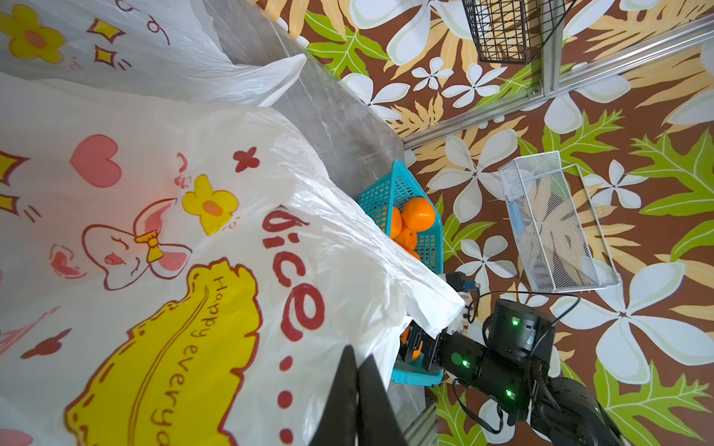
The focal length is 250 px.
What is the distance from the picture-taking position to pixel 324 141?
47.4 cm

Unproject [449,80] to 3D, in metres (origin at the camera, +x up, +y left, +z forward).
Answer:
(0.319, -0.229, 0.606)

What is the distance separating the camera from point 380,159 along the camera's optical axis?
0.647 metres

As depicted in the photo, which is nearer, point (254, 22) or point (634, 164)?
point (254, 22)

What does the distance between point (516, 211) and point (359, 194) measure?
1.120ft

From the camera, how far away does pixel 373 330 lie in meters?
0.101

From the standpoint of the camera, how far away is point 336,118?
0.519m

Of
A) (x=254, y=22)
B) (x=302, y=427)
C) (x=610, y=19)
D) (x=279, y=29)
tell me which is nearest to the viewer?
(x=302, y=427)

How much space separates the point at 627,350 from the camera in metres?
0.485

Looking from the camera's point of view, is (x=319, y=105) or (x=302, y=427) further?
(x=319, y=105)

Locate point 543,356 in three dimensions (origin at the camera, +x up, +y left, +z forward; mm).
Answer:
(-155, -229, 303)

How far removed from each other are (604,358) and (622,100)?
52.3 centimetres

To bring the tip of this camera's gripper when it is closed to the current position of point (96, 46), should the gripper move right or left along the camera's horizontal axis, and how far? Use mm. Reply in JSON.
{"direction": "left", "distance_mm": 226}

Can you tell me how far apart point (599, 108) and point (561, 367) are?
0.554 m

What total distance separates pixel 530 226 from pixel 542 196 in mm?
152

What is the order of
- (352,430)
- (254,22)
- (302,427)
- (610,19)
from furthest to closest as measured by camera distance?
(610,19)
(254,22)
(302,427)
(352,430)

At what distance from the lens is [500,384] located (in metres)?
0.320

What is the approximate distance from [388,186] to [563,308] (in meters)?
0.475

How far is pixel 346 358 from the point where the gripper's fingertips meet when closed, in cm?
1.2

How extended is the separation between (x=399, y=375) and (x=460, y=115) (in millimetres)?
667

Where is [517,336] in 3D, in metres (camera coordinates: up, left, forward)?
(-0.135, -0.202, 0.312)

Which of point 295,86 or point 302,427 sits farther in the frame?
point 295,86

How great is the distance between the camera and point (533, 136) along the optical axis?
2.118 feet

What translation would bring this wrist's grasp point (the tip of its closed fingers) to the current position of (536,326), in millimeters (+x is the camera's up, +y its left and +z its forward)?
(-71, -221, 210)

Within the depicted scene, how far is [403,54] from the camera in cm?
52.8

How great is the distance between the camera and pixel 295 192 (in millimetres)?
166

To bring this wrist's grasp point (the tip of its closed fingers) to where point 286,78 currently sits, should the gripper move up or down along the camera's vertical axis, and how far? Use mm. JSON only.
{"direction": "up", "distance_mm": 240}
